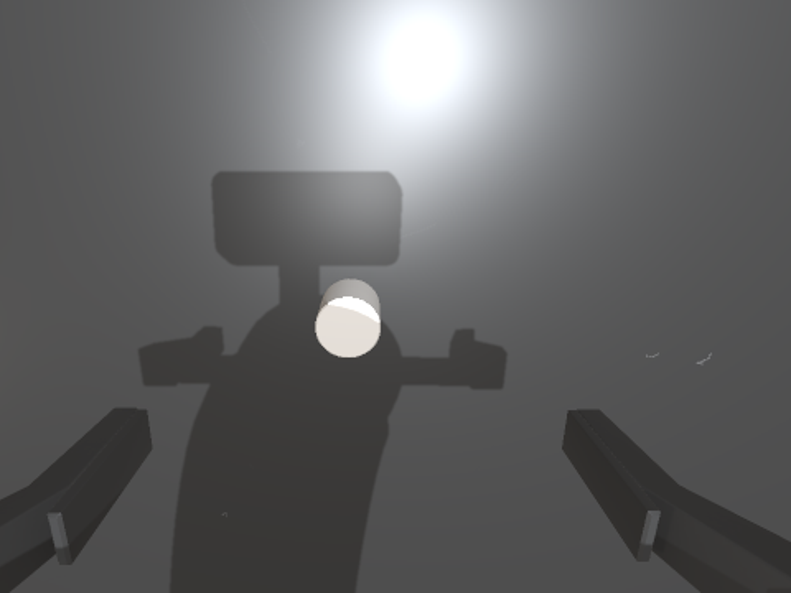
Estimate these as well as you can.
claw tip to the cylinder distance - 7.1 cm
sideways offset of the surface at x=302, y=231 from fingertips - left by 2.3 cm
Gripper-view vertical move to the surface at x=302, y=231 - up
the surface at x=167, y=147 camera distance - 17.8 cm
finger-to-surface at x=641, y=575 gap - 23.2 cm
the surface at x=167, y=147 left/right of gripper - left
